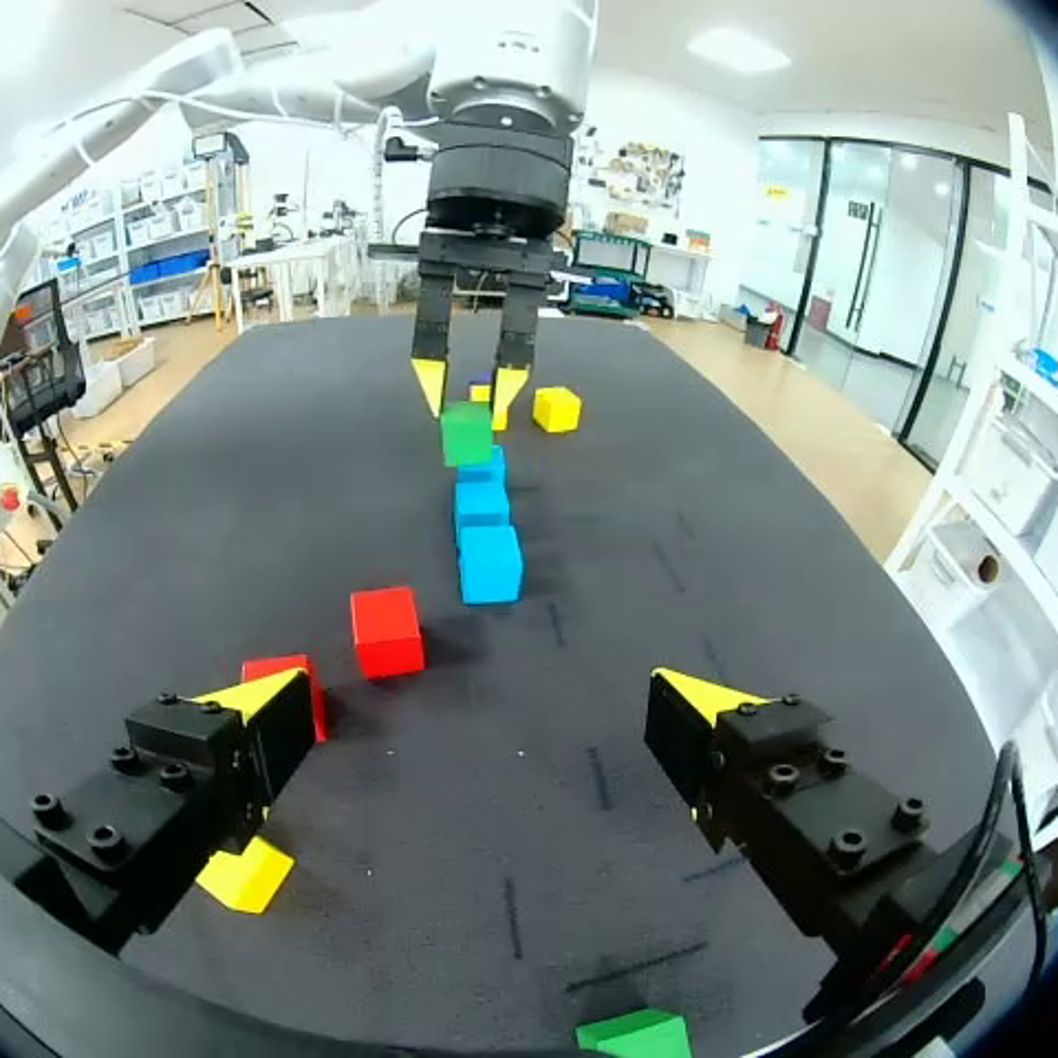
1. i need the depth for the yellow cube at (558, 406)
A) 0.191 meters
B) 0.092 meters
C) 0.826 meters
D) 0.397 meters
D
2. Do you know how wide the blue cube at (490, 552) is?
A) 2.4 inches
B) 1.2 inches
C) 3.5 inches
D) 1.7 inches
B
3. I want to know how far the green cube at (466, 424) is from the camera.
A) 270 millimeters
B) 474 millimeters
A
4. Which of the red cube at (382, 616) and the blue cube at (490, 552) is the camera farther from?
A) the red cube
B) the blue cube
B
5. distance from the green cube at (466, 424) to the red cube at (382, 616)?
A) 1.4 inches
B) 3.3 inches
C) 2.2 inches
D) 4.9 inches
D
